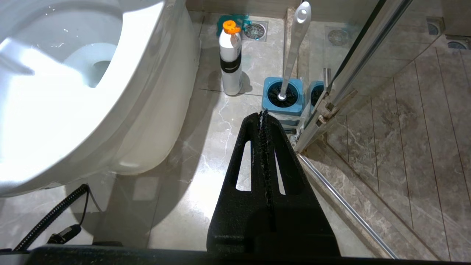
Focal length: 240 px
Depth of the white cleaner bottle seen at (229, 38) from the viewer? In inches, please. about 23.6 inches
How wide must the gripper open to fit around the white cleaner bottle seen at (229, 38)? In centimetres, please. about 5.9 centimetres
